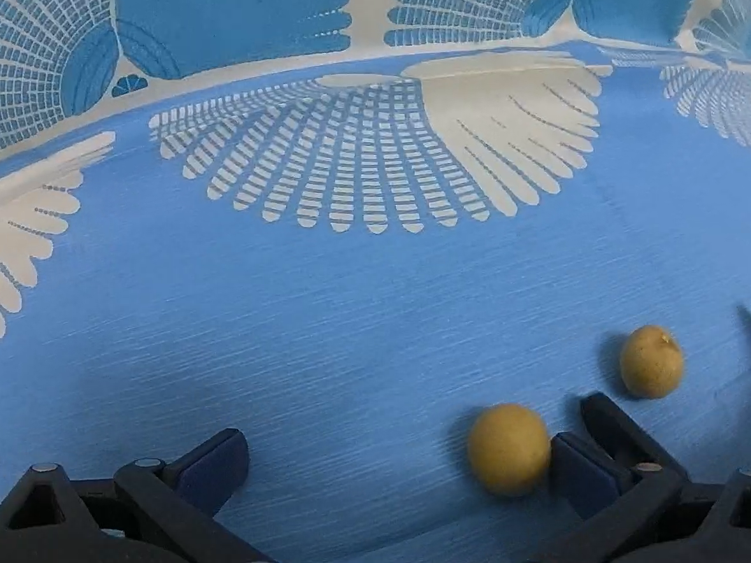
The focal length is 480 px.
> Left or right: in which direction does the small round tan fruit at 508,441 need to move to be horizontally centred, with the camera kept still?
left
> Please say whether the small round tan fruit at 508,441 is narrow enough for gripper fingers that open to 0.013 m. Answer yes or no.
no
